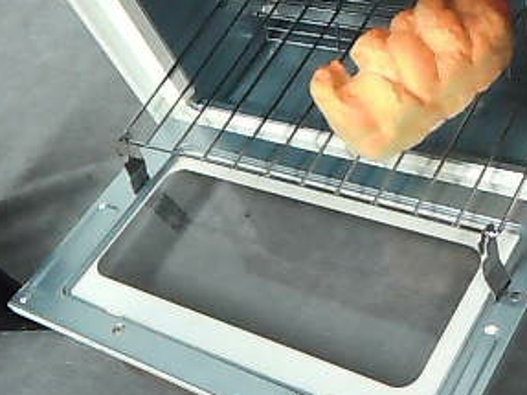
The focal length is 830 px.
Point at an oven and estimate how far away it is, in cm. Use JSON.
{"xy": [336, 294], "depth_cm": 48.6}
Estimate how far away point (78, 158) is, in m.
0.633
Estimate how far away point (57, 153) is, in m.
0.643
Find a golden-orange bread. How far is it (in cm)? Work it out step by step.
Location: (443, 48)
Edge pixels: (334, 130), (506, 2)
Apparent size = √((506 - 334)² + (130 - 2)²) = 214 px
Physical size ≈ 10.5 cm
Distance = focal length × physical size / apparent size = 830 × 10.5 / 214 = 40.7 cm
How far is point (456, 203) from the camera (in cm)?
45.9
